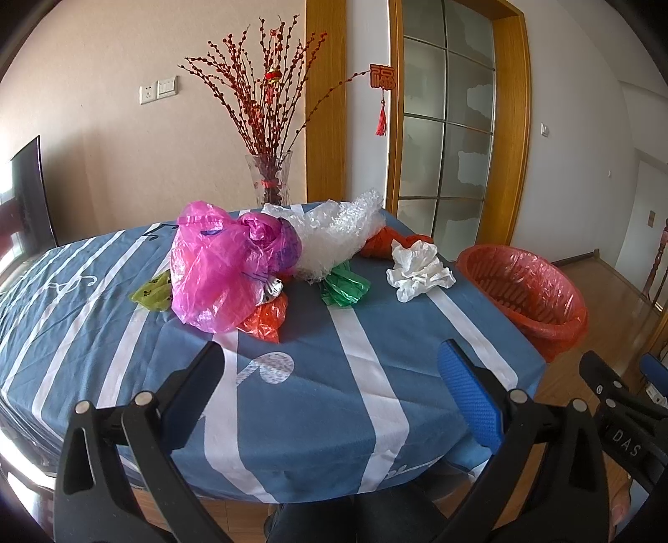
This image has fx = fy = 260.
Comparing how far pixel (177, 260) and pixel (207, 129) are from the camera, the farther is pixel (207, 129).
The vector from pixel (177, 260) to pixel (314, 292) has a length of 6.6 inches.
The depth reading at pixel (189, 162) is 32.4 inches.
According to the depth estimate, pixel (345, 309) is 11.5 inches from the camera.
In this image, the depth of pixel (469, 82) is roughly 43.7 inches.
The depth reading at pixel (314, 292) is 12.6 inches.
